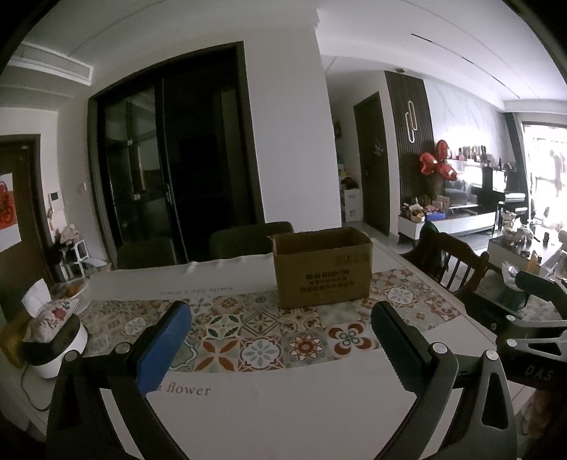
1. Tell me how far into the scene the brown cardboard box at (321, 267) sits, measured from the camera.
18.7 inches
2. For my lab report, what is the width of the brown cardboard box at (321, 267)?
8.8 inches
